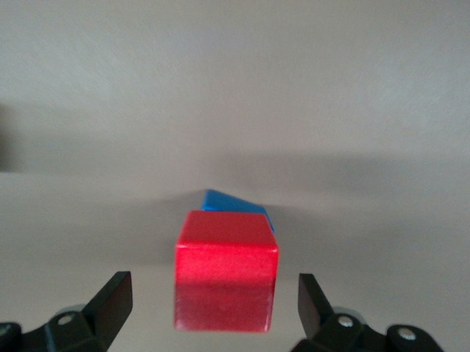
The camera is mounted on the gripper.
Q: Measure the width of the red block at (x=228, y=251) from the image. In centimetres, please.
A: Around 4.8cm across.
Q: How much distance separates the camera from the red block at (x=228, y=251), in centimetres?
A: Its depth is about 13.4cm.
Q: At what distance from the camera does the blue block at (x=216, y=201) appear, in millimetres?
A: Close to 213mm.
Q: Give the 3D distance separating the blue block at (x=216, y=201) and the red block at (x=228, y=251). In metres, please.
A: 0.081m or so.
